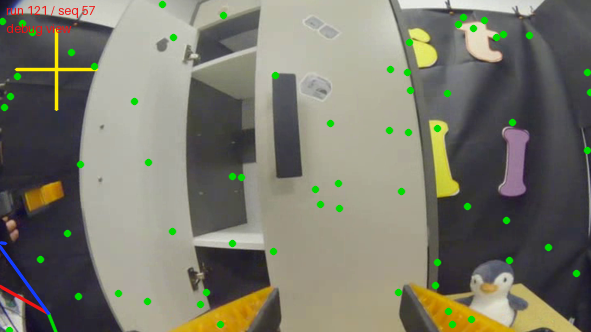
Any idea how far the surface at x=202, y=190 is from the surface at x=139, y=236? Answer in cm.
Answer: About 23.0cm.
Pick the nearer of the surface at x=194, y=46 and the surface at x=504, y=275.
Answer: It's the surface at x=504, y=275.
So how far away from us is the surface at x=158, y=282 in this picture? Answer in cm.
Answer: Its depth is about 41.3cm.
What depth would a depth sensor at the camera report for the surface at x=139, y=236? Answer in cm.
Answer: 40.0cm.
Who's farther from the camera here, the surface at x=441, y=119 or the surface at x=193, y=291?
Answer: It would be the surface at x=441, y=119.
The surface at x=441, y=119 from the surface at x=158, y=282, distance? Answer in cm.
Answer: Just about 97.2cm.
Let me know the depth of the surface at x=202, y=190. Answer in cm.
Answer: 61.1cm, roughly.
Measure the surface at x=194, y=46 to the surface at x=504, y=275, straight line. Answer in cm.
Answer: About 90.6cm apart.
